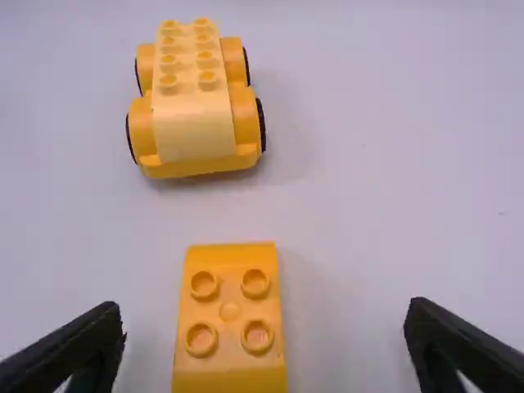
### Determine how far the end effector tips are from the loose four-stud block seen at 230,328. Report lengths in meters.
roughly 0.011 meters

